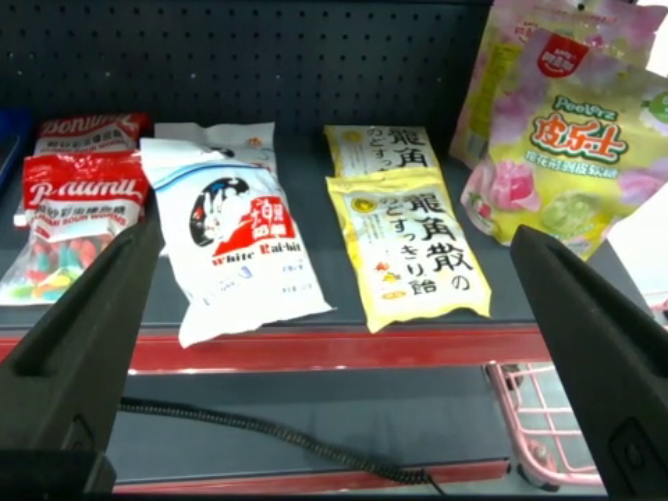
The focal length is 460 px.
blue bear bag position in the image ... no blue bear bag in view
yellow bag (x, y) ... x=408, y=238
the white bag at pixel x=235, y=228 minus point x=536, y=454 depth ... -0.337 m
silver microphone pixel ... no silver microphone visible
